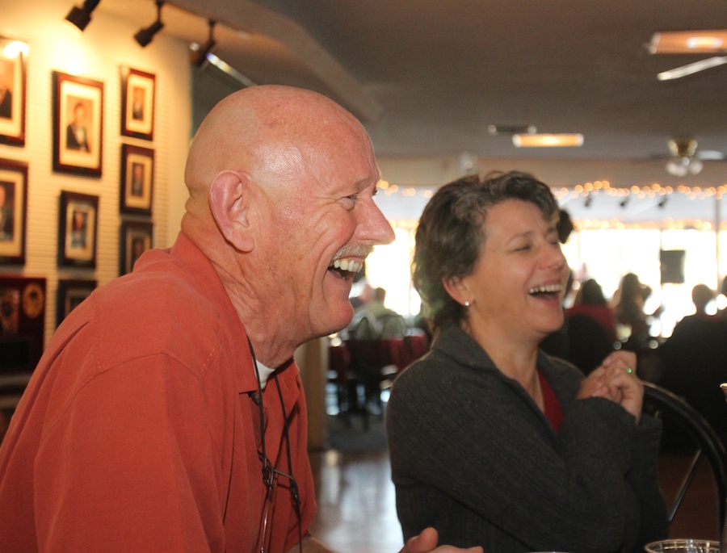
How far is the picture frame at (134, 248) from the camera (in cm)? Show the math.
Edge pixels: (129, 220), (128, 273)
True size ≈ 28.0 cm
Size in pixels = √((129 - 128)² + (273 - 220)²) = 53 px
Focal length ≈ 850 px
Distance from the camera = focal length · true size / size in pixels = 850 · 28.0 / 53 = 449.1 cm
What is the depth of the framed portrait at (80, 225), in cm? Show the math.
Edge pixels: (79, 193), (76, 267)
True size ≈ 36.5 cm
Size in pixels = √((79 - 76)² + (267 - 193)²) = 74 px
Distance from the camera = focal length · true size / size in pixels = 850 · 36.5 / 74 = 419.3 cm
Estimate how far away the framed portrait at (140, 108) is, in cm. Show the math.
Edge pixels: (138, 70), (138, 138)
True size ≈ 36.1 cm
Size in pixels = 138 - 70 = 68 px
Distance from the camera = focal length · true size / size in pixels = 850 · 36.1 / 68 = 451.2 cm
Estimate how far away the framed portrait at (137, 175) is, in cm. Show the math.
Edge pixels: (138, 146), (135, 214)
True size ≈ 36.3 cm
Size in pixels = √((138 - 135)² + (214 - 146)²) = 68 px
Distance from the camera = focal length · true size / size in pixels = 850 · 36.3 / 68 = 453.7 cm
